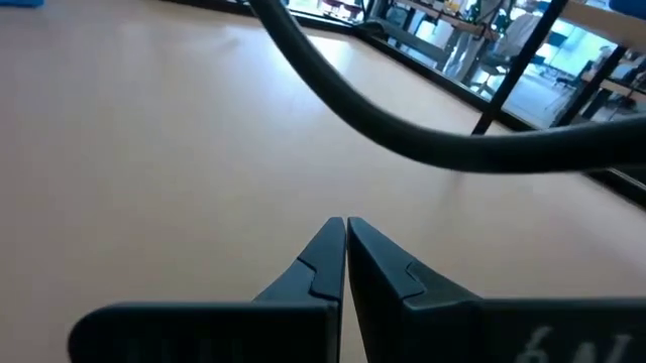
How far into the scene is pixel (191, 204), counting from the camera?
17.2 cm.
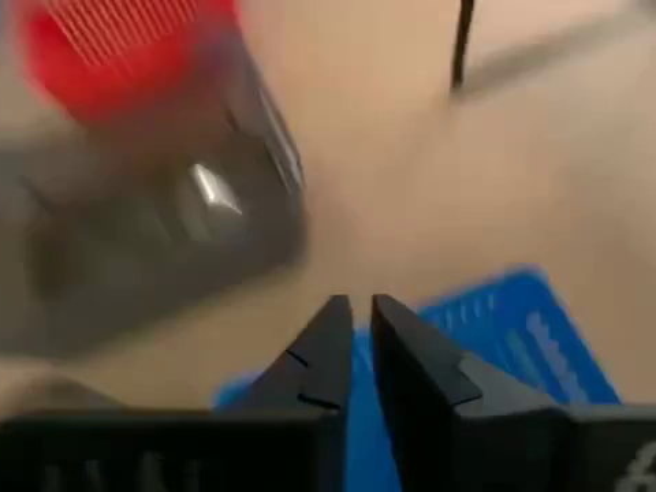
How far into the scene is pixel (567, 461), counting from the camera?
3.8 cm.
